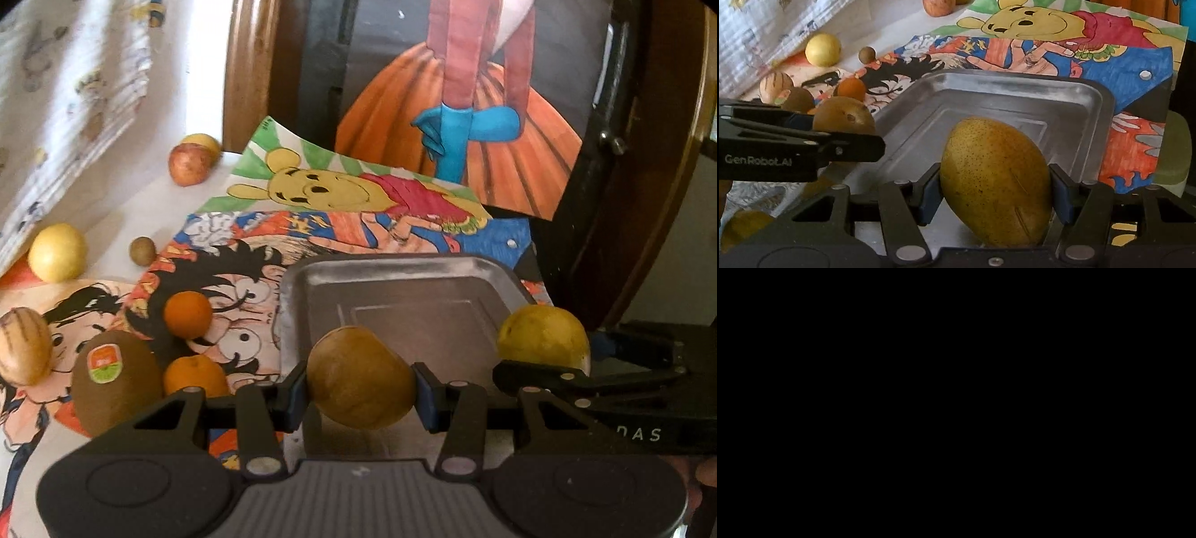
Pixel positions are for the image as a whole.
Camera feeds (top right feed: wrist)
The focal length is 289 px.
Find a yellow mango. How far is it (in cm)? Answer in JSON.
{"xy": [995, 182], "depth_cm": 10.9}
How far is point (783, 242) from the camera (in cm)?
4.9
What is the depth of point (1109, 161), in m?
0.191
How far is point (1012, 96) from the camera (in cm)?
27.1
